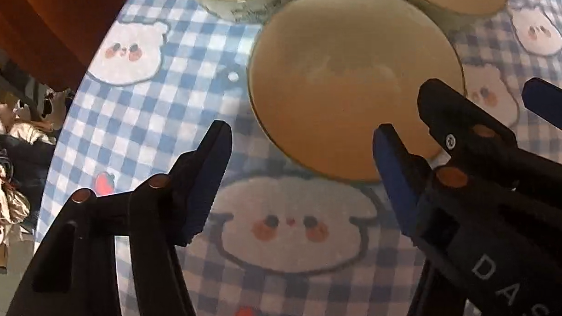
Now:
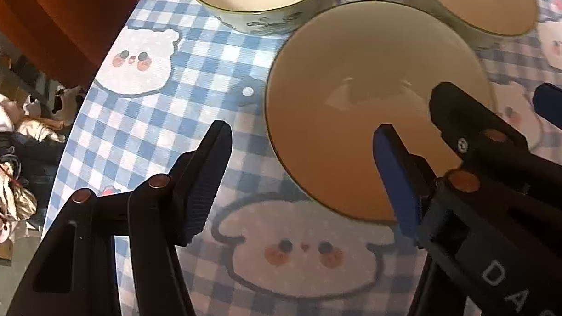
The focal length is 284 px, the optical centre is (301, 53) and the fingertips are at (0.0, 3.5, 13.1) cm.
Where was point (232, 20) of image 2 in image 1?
[218, 8]
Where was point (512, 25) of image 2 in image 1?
[482, 9]
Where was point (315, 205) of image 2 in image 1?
[298, 178]
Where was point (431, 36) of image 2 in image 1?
[405, 22]
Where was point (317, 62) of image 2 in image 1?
[295, 43]
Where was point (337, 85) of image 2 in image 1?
[317, 64]
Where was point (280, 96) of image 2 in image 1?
[263, 78]
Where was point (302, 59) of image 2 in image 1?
[282, 42]
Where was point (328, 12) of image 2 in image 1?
out of view
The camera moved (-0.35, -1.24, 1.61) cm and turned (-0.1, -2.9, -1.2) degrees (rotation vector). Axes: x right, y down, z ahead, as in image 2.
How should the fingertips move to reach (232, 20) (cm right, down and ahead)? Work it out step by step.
In image 1: (218, 8)
Lens distortion: too large to triangulate
Depth by eye ≈ 18.7 cm
Right of the camera ≈ -4.7 cm
Down from the camera ≈ -2.2 cm
From the fingertips = (right, down, depth) - fingertips = (-4.7, -2.2, 18.7) - (0.0, 3.5, 13.1) = (-4.7, -5.7, 5.6) cm
Would the fingertips close on that exact spot? no
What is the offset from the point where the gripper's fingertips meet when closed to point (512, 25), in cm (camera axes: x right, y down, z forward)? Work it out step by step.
In image 1: (482, 9)
Lens distortion: too large to triangulate
Depth by eye ≈ 18.7 cm
Right of the camera ≈ 17.6 cm
Down from the camera ≈ -2.3 cm
From the fingertips = (right, down, depth) - fingertips = (17.6, -2.3, 18.7) - (0.0, 3.5, 13.1) = (17.6, -5.8, 5.6) cm
Would the fingertips close on that exact spot? no
